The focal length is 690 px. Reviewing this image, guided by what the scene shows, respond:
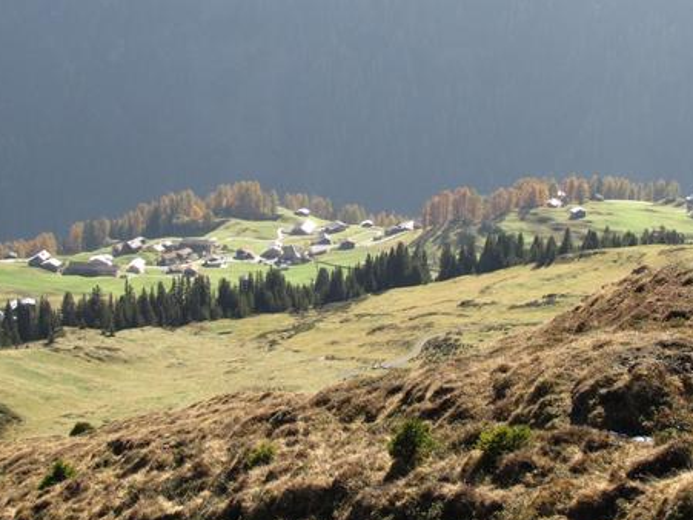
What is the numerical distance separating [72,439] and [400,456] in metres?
36.5

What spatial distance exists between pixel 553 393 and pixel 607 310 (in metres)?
14.6

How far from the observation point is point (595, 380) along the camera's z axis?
2275 cm

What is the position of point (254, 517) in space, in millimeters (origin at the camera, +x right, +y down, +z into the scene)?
(-3323, 9349, 25426)

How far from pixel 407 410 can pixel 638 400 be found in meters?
12.1

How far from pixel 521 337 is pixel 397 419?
14.1 meters

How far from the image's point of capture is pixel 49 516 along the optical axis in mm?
33790

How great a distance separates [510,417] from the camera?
24618 millimetres

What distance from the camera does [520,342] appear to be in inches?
1549

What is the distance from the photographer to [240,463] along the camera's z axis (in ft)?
101

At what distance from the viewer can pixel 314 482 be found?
25.2m

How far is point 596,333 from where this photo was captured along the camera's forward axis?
3151 centimetres

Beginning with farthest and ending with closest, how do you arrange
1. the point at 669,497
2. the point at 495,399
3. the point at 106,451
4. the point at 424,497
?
the point at 106,451
the point at 495,399
the point at 424,497
the point at 669,497

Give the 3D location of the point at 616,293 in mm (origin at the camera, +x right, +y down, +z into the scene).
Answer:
(15788, 1940, 39427)

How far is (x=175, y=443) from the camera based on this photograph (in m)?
38.8

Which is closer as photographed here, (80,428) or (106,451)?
(106,451)

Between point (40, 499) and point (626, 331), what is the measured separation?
29988 millimetres

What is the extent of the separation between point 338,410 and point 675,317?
1676 cm

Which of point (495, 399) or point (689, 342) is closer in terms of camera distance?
point (689, 342)

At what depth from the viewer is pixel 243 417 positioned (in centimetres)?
3922

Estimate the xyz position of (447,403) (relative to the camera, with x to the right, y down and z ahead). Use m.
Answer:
(4.40, 6.22, 29.72)

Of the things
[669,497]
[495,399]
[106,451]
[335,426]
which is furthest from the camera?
[106,451]

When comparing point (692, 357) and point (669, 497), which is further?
point (692, 357)
